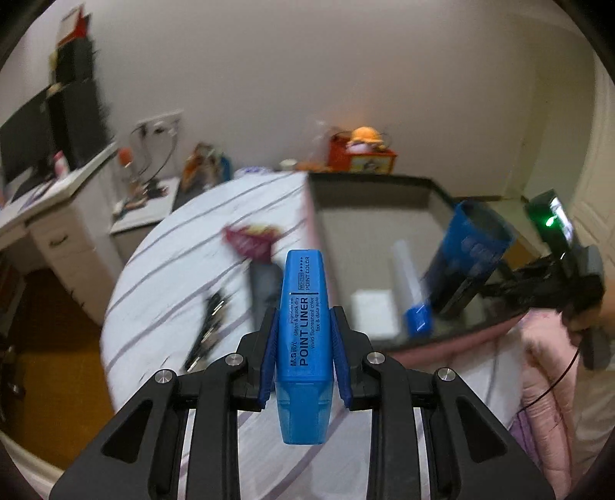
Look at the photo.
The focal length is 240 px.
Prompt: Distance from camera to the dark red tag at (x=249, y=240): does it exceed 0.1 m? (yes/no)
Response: Yes.

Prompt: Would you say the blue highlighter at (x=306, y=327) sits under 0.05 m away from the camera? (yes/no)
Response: No.

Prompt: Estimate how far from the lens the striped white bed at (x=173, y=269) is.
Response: ~0.266 m.

